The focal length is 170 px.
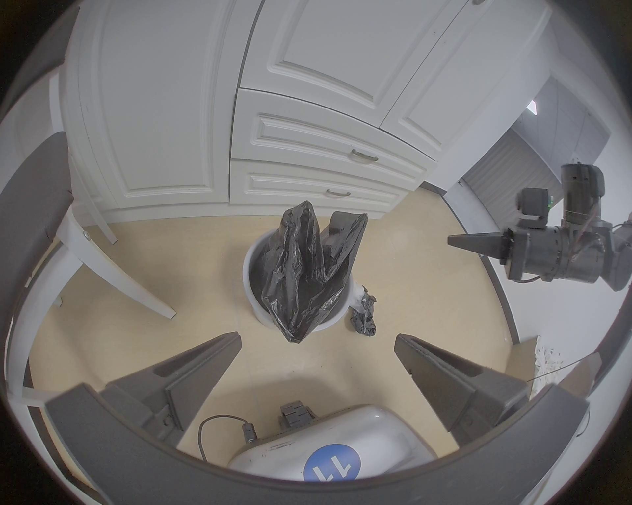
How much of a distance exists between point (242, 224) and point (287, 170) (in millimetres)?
270

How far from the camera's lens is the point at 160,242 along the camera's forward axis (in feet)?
1.491

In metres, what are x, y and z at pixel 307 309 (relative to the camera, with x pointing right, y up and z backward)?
(-0.012, -0.090, -0.266)

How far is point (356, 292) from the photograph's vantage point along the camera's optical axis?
563 mm

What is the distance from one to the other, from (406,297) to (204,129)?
37.92 inches

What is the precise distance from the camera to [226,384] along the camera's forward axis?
0.349m

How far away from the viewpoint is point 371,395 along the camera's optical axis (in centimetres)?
45.8

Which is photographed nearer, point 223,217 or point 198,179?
point 198,179

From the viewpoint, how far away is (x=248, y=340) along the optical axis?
432 millimetres

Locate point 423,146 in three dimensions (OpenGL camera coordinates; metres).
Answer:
(0.412, 0.408, -0.515)

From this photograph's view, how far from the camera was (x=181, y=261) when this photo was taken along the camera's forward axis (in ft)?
1.508

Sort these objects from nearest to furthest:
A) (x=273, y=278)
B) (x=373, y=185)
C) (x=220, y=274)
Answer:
(x=273, y=278) < (x=220, y=274) < (x=373, y=185)

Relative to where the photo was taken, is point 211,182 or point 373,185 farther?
point 373,185

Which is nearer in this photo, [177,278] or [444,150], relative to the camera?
[177,278]

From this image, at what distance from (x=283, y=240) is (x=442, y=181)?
7.524 ft

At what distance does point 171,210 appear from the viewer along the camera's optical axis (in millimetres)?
475

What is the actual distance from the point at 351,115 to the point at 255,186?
0.361 meters

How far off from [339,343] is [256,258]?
39.5cm

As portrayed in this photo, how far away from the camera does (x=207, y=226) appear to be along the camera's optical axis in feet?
1.818

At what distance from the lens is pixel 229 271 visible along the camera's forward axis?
1.676 feet

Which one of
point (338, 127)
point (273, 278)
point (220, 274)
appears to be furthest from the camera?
point (220, 274)

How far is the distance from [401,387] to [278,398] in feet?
1.525

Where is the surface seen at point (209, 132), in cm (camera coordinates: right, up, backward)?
(-25.5, 29.2, -31.7)
